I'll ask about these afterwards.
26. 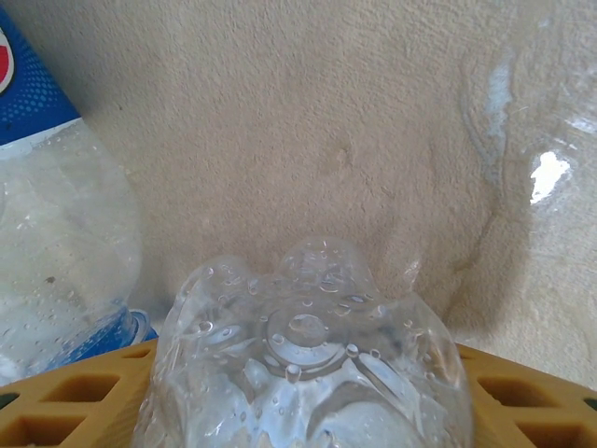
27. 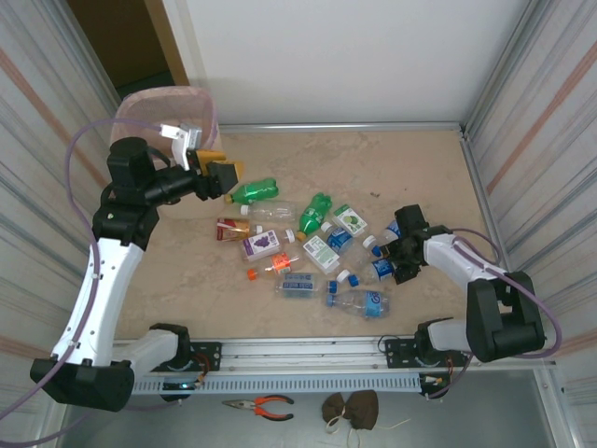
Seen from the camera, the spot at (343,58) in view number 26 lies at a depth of 2.8 inches.
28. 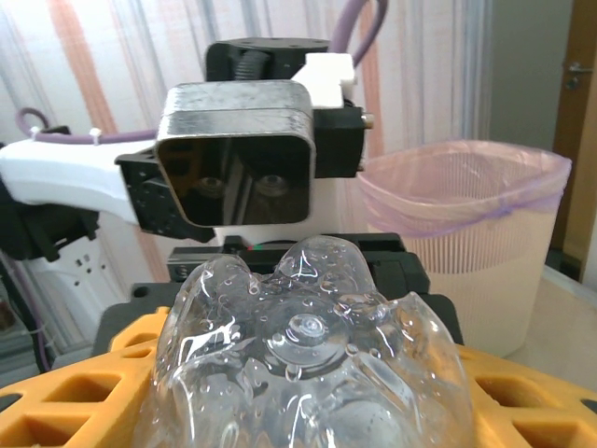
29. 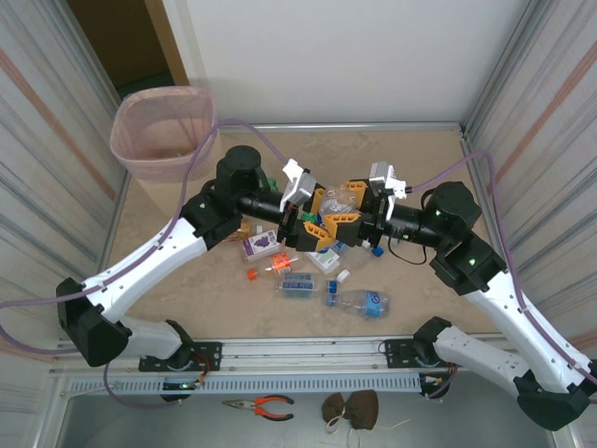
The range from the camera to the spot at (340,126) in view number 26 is 3.0 inches.
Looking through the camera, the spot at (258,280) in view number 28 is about 3.0 inches away.
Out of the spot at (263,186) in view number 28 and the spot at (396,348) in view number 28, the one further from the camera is the spot at (263,186) in view number 28.
